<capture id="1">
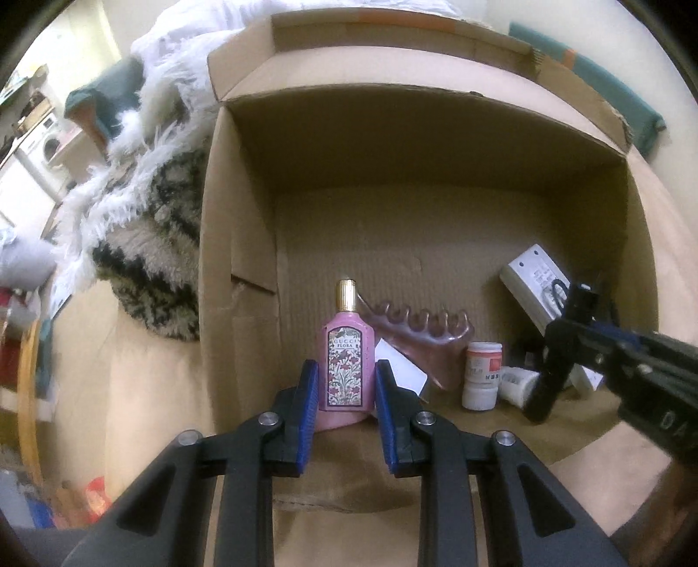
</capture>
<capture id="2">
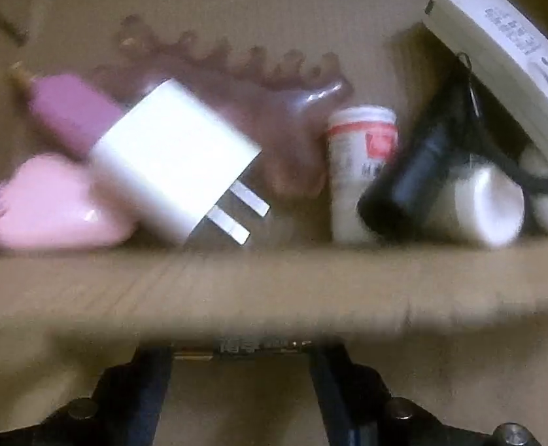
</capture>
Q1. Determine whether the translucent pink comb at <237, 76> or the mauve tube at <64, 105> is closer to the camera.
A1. mauve tube

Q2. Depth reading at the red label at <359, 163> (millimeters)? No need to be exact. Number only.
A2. 135

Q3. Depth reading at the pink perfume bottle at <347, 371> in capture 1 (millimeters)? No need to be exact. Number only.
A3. 112

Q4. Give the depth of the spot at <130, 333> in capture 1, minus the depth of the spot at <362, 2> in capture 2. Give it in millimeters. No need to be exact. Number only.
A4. 50

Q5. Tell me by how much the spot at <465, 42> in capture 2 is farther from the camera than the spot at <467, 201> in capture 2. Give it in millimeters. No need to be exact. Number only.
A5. 24

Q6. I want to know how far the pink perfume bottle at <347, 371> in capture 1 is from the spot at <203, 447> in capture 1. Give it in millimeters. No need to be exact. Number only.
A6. 67

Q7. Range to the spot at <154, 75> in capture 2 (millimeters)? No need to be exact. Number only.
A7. 148

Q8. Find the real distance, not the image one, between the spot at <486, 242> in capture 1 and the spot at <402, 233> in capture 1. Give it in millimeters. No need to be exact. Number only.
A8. 72

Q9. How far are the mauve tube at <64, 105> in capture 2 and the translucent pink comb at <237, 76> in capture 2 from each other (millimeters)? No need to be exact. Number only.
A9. 67

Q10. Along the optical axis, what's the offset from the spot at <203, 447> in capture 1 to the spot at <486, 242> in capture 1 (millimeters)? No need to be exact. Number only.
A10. 128

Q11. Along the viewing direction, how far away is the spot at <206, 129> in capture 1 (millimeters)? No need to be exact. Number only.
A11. 142

